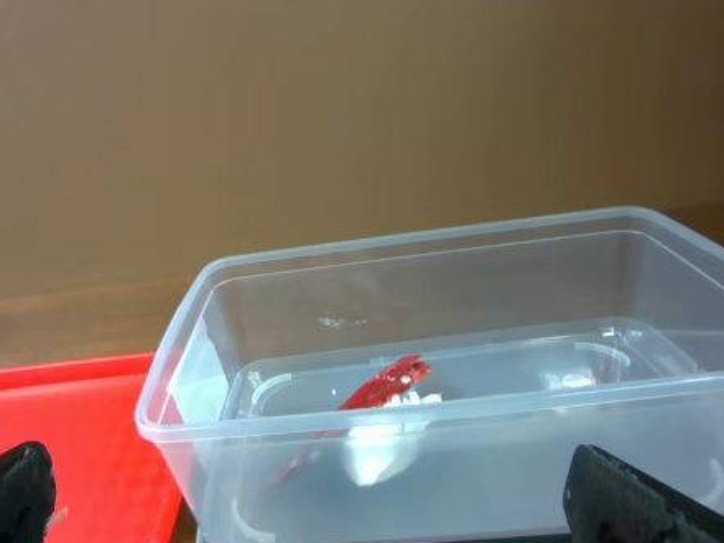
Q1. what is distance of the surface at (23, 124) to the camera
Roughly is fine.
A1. Roughly 54 cm from the viewpoint.

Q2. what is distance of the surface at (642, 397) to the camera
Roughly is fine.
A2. Roughly 22 cm from the viewpoint.

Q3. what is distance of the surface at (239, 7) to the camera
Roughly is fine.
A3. Roughly 51 cm from the viewpoint.

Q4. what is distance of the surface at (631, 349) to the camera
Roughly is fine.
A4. Roughly 40 cm from the viewpoint.

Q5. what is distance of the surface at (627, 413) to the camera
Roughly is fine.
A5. Roughly 23 cm from the viewpoint.

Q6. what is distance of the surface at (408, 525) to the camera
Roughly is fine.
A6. Roughly 27 cm from the viewpoint.

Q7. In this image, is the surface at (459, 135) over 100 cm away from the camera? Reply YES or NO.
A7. NO

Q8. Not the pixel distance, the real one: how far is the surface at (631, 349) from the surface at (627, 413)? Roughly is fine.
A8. Close to 18 cm.

